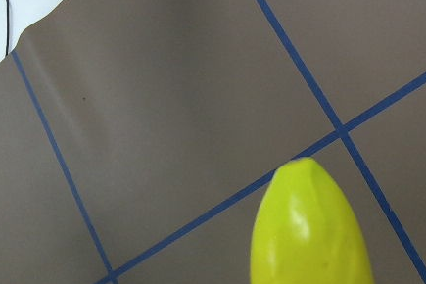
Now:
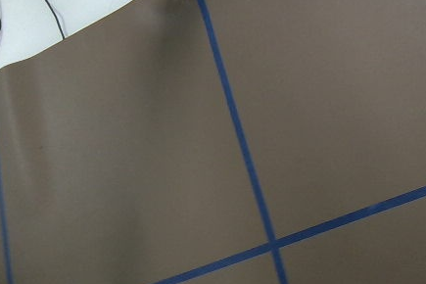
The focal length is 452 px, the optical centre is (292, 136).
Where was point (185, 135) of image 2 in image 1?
[225, 47]
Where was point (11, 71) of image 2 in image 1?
[32, 34]
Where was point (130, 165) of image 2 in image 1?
[177, 92]
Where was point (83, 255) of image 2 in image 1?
[154, 188]
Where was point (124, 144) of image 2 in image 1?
[166, 72]
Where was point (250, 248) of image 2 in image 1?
[317, 139]
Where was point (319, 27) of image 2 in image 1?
out of view
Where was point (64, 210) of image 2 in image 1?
[123, 151]
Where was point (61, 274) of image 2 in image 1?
[138, 212]
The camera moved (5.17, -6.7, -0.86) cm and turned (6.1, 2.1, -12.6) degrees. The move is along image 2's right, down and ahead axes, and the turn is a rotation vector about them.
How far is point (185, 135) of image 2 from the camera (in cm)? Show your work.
Same point in image 1: (225, 47)
Lens distortion: small
With the camera's turn undone = (225, 47) rotated by (-6.1, -2.1, 12.6) degrees = (225, 81)
Parallax in y = 81 − 135 = -54 px
Pixels from centre = 81 − 136 = -55 px
Depth = (focal length × move down − pixels from centre × move ahead) / parallax = (452 × (-6.7) − (-55) × (-0.86)) / (-54) = (-3028.4 − 47.3) / (-54) = -3075.7 / (-54) = 57.0 cm
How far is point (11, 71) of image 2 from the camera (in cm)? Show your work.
Same point in image 1: (32, 34)
Lens distortion: small
With the camera's turn undone = (32, 34) rotated by (-6.1, -2.1, 12.6) degrees = (40, 26)
Parallax in y = 26 − 71 = -45 px
Pixels from centre = 26 − 136 = -110 px
Depth = (focal length × move down − pixels from centre × move ahead) / parallax = (452 × (-6.7) − (-110) × (-0.86)) / (-45) = (-3028.4 − 94.6) / (-45) = -3123 / (-45) = 69.4 cm
